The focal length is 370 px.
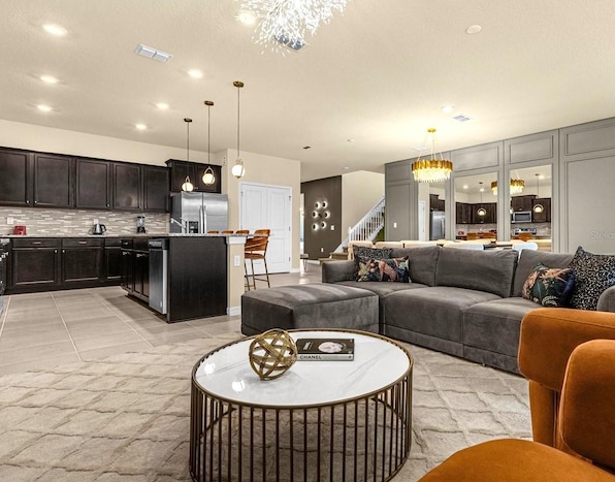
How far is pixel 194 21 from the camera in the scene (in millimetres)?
3218

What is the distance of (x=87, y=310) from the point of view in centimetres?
449

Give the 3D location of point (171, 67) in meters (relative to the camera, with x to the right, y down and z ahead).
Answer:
(-1.52, -1.94, 4.09)

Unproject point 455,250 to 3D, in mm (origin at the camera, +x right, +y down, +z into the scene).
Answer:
(1409, 87, 3526)

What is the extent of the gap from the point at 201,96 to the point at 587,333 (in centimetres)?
496

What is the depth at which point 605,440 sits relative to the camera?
82cm

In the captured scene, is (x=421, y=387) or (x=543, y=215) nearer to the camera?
(x=421, y=387)

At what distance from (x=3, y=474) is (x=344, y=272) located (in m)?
2.98

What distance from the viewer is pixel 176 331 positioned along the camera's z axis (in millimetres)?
3521

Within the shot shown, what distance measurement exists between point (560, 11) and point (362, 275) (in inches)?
112

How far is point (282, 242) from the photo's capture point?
8.86m

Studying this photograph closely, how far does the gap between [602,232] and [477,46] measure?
4.32m

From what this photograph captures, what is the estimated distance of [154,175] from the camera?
23.8 ft

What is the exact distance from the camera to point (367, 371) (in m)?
1.50

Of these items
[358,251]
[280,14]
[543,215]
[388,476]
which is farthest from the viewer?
[543,215]

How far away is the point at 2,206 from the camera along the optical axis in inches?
233

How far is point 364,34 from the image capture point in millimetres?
3443

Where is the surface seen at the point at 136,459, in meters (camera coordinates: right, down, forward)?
(-0.70, 0.90, 1.53)

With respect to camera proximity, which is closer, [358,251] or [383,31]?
[383,31]

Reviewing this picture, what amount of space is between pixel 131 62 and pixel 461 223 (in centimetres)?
691

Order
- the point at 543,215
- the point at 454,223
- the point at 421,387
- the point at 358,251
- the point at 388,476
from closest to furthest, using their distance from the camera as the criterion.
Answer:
the point at 388,476, the point at 421,387, the point at 358,251, the point at 543,215, the point at 454,223

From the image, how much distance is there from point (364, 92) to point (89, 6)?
313 cm

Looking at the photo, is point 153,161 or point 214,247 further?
point 153,161
